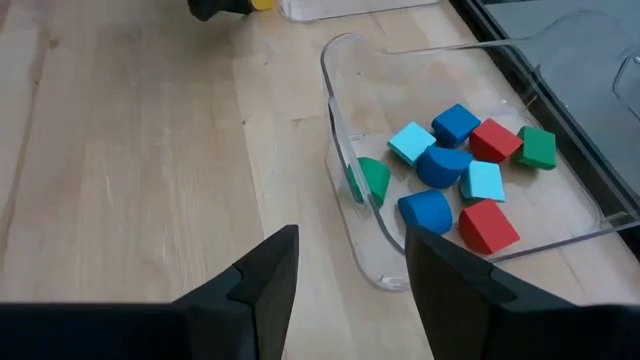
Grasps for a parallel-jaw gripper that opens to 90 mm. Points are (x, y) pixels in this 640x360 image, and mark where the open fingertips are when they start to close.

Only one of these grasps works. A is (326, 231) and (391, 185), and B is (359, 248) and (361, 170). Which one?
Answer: A

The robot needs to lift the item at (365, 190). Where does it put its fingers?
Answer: [[334, 210], [373, 179]]

